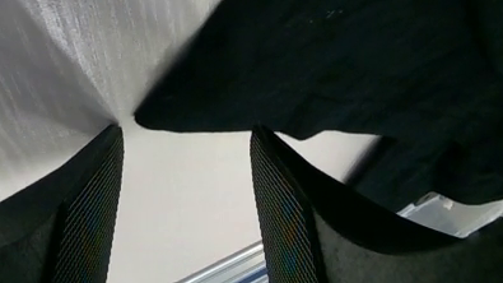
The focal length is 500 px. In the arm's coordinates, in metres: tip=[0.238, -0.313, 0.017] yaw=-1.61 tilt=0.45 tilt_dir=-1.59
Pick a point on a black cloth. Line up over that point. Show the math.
Black cloth: pixel (418, 8)
Going straight down, the gripper lands at: (175, 118)
Gap right in the image ≈ 0.087 m
Gap up in the image ≈ 0.014 m
Image right, in the arm's axes = (cos(yaw), sin(yaw)) = (cos(-1.61), sin(-1.61)) = (-0.039, -0.999)
Image up, in the arm's axes = (-sin(yaw), cos(yaw)) = (0.999, -0.039)
Move = gap right × image right + gap up × image up = 0.087 × (-0.039, -0.999) + 0.014 × (0.999, -0.039) = (0.011, -0.087) m
Goal = tip + move = (0.238, -0.313) + (0.011, -0.087) = (0.249, -0.400) m
Length of the move = √(0.011² + (-0.087)²) = 0.088 m
Lined up already (within 0.02 m)? 0.088 ≥ 0.02, so no
